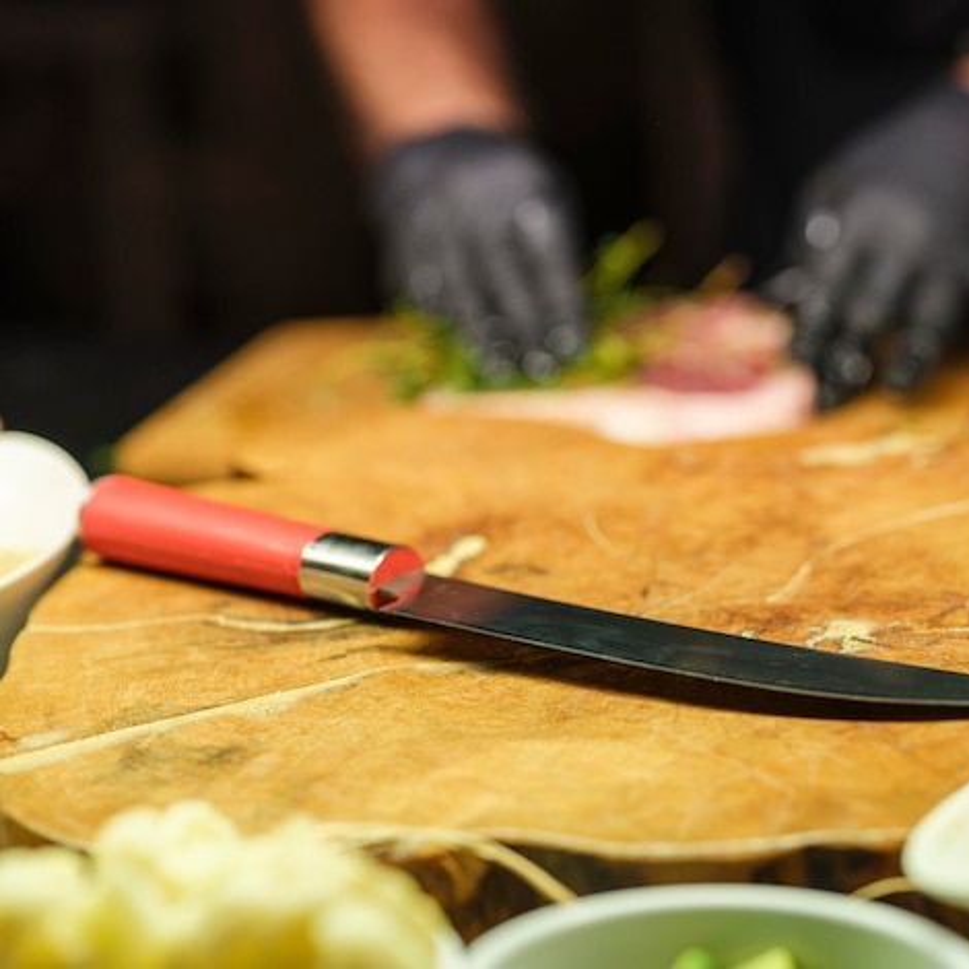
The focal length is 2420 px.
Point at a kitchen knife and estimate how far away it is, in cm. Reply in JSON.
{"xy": [485, 607], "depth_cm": 74.3}
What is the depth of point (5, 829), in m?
0.69
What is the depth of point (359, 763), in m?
0.69
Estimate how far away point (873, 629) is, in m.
0.75
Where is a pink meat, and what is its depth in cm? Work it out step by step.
Location: (679, 382)
Edge pixels: (427, 407), (807, 370)
Apparent size = √((807 − 427)² + (407 − 370)²) = 382 px
Actual size ≈ 17.2 cm
Distance = focal length × actual size / apparent size = 2420 × 17.2 / 382 = 109.0 cm
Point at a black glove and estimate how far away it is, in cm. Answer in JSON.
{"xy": [914, 246], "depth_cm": 108.4}
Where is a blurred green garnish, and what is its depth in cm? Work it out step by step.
Location: (460, 363)
Edge pixels: (388, 378), (664, 291)
Apparent size = √((664 − 388)² + (378 − 291)²) = 289 px
Actual size ≈ 14.1 cm
Distance = focal length × actual size / apparent size = 2420 × 14.1 / 289 = 118.1 cm
